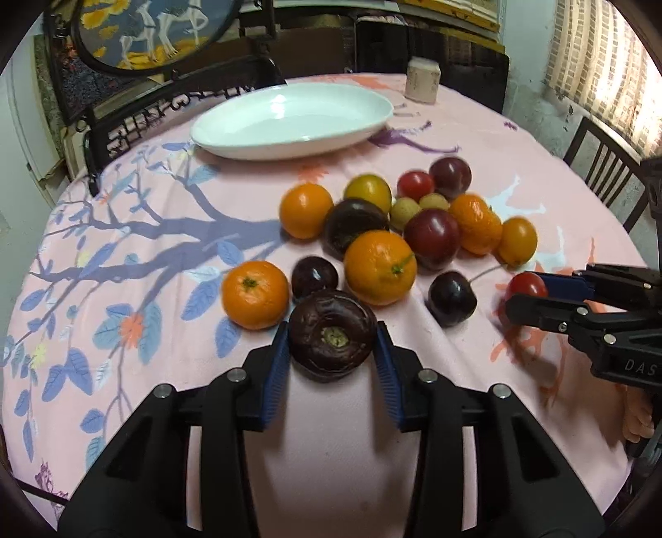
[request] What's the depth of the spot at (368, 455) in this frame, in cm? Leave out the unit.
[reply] 9.5
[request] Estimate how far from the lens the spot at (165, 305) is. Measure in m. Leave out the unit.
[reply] 0.141
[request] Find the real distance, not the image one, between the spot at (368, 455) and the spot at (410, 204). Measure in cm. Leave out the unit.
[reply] 16.0
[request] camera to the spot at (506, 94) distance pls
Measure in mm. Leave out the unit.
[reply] 1020
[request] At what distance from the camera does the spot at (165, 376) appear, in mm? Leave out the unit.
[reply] 113
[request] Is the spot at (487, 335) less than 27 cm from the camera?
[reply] Yep
